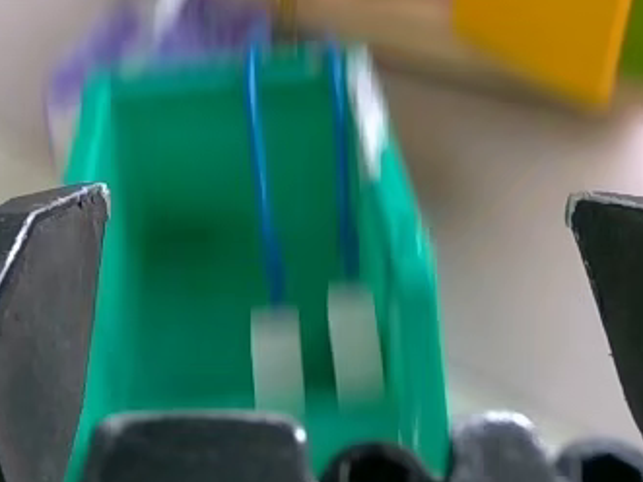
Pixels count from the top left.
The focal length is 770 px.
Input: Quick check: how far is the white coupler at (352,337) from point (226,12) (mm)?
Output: 255 millimetres
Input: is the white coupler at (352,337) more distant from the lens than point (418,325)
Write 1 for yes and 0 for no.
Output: 1
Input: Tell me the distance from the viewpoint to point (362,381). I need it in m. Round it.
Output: 0.25 metres
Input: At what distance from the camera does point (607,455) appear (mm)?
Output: 56 millimetres
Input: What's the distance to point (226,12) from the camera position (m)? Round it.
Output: 0.44 metres
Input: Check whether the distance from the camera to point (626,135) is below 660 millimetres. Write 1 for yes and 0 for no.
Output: 1
